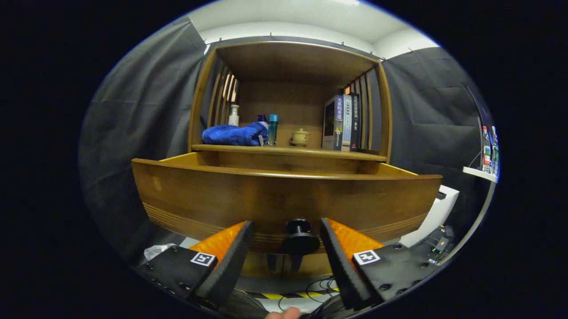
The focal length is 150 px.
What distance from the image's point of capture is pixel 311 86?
63.2 cm

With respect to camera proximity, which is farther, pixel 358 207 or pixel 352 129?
pixel 352 129

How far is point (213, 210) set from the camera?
150 mm

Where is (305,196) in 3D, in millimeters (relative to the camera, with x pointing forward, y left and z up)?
(145, -18, -37)

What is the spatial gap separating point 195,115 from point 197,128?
4.3 cm

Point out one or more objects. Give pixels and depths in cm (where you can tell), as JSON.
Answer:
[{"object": "small lidded cup", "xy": [300, 137], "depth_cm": 59.4}, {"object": "blue cloth", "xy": [235, 134], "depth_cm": 35.6}, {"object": "white bottle", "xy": [234, 114], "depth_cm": 55.0}, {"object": "teal bottle", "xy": [273, 128], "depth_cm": 59.0}, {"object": "white box", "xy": [439, 208]}, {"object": "dark round knob", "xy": [300, 236]}]

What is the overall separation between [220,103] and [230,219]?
1.585ft

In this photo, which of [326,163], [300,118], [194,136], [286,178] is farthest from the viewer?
[300,118]

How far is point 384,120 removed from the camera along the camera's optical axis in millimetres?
344

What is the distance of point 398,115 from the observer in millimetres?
1007

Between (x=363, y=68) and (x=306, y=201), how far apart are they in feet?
1.913

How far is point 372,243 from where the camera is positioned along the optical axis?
3.16 inches

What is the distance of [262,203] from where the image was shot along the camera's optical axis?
14.7 cm

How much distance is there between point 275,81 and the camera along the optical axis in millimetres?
616

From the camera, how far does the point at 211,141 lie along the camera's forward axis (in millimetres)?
364

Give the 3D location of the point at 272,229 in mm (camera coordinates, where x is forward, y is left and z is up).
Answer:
(155, 17, -87)

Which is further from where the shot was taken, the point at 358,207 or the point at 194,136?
the point at 194,136

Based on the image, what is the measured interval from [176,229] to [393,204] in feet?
1.066
